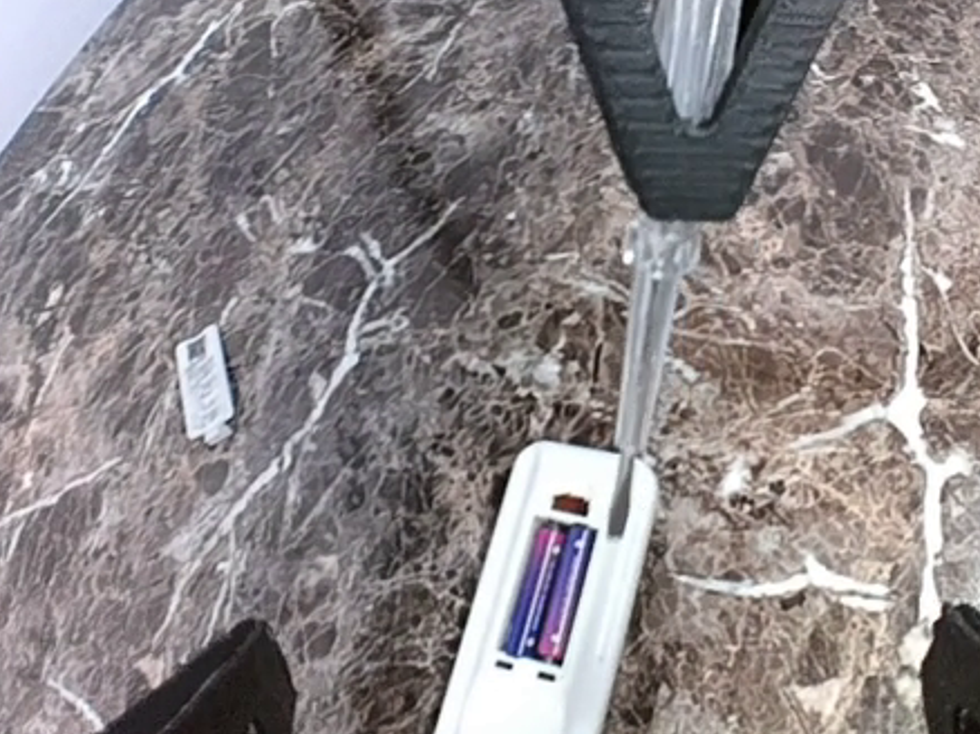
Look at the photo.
Prompt: If the hand keeps moving straight where it points, how far until the fingertips are level with the battery located at (x=573, y=565) (m)? Tell me briefly.
Response: Estimated 0.10 m.

